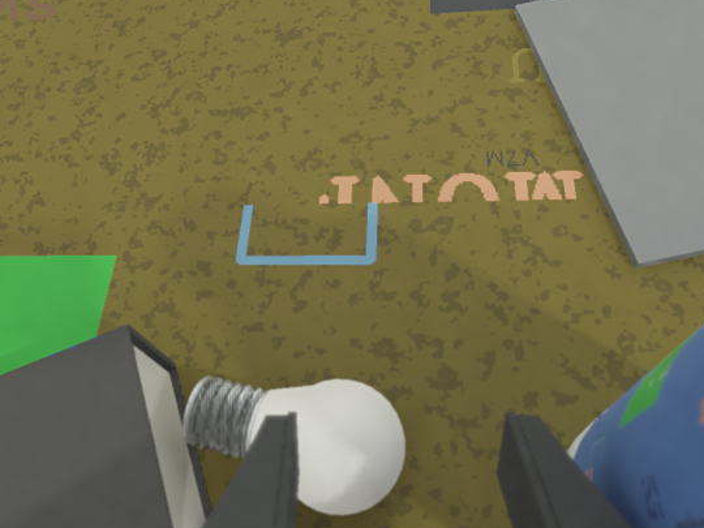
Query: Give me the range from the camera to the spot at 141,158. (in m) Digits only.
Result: 0.201
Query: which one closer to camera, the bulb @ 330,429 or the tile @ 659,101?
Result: bulb
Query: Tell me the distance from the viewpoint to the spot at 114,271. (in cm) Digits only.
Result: 18.2
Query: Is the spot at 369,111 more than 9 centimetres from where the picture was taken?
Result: Yep.
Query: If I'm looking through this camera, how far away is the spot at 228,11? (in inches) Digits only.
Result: 9.0
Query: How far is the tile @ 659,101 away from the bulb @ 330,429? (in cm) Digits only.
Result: 14.2
